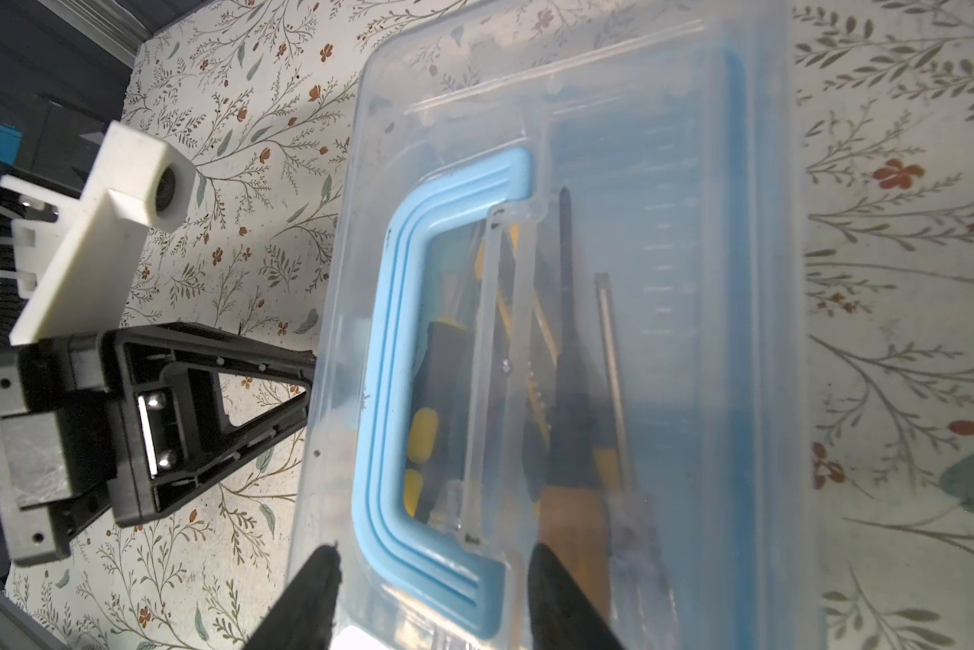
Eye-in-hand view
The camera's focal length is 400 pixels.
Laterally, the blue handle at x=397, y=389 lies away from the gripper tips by 0.4 in to the left.
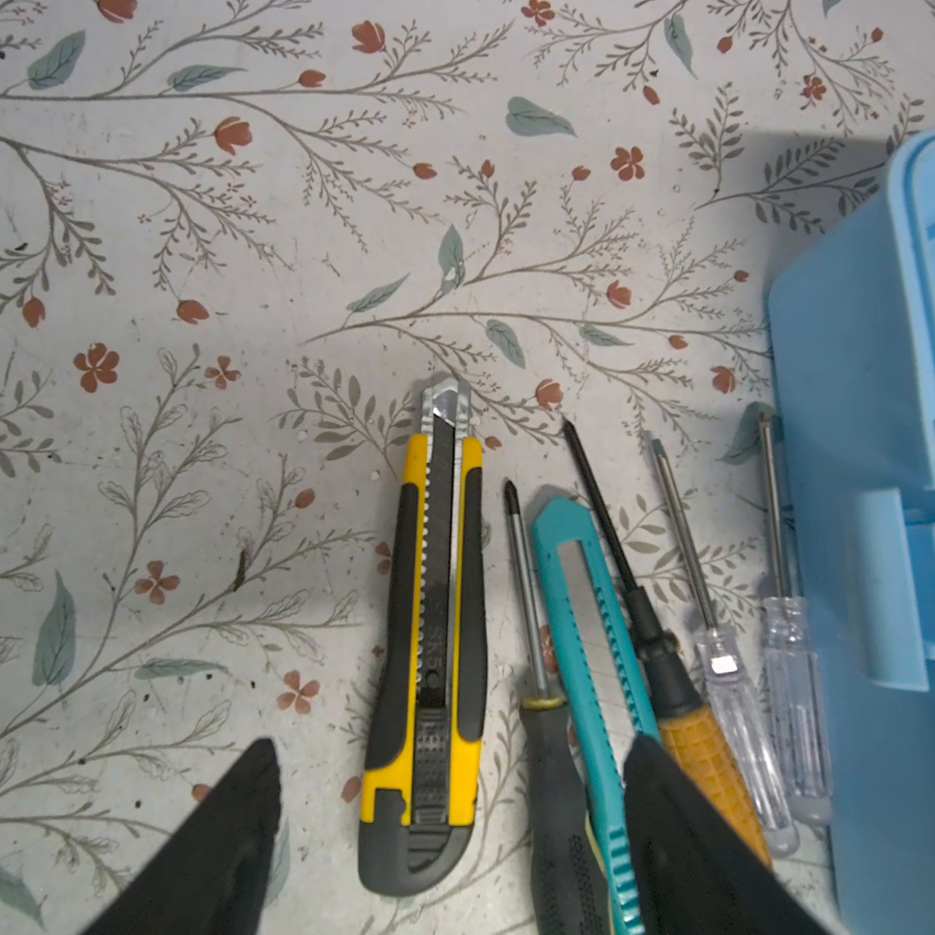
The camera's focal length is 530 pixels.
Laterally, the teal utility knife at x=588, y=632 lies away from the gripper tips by 2.2 in to the right.
